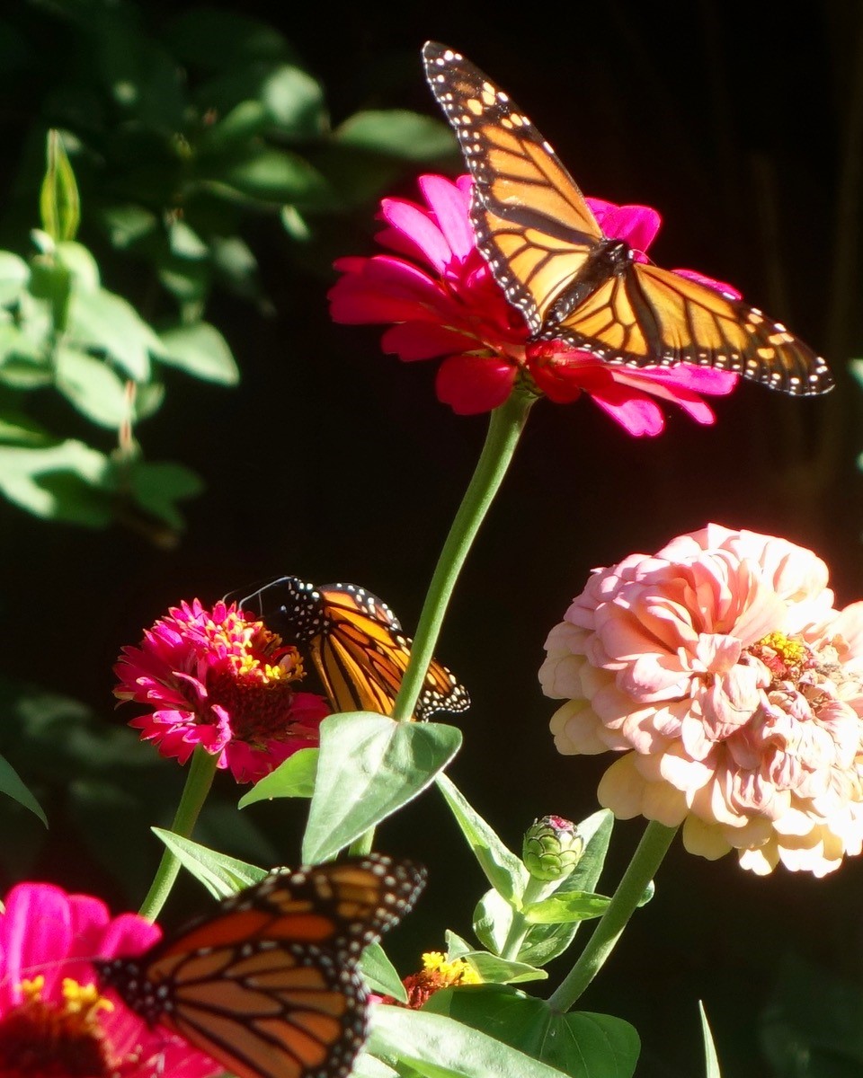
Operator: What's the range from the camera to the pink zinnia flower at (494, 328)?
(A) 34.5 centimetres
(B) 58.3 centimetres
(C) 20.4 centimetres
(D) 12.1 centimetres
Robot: A
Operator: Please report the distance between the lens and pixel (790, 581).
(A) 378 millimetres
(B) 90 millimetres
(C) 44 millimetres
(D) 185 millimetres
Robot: A
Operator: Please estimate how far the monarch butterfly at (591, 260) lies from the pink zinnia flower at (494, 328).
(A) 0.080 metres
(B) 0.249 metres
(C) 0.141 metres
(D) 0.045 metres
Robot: D
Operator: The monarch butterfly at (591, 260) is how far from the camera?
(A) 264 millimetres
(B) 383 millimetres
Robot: B
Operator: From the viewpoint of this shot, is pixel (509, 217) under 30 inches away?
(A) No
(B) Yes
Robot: B
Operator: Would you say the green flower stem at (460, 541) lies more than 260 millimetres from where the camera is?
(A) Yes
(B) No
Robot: A
